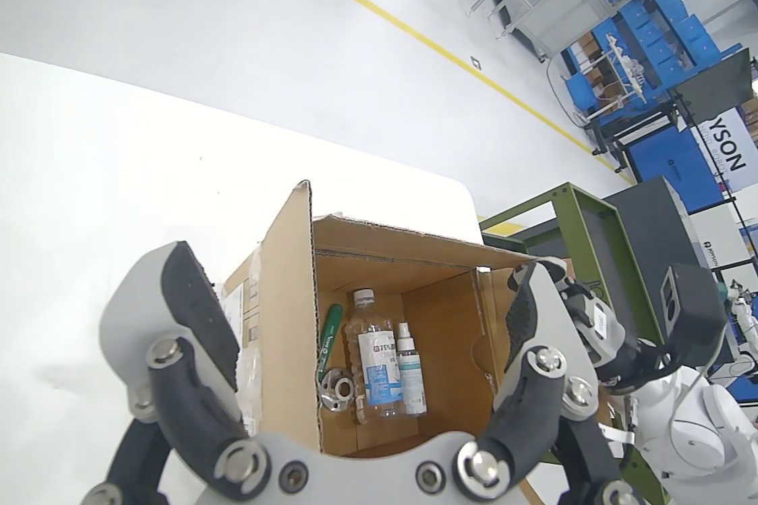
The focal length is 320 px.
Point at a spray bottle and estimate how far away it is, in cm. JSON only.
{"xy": [411, 375], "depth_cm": 47.7}
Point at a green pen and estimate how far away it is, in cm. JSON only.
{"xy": [330, 332], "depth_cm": 45.5}
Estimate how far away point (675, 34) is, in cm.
329.1
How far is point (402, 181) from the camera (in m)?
0.670
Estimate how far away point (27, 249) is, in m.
0.299
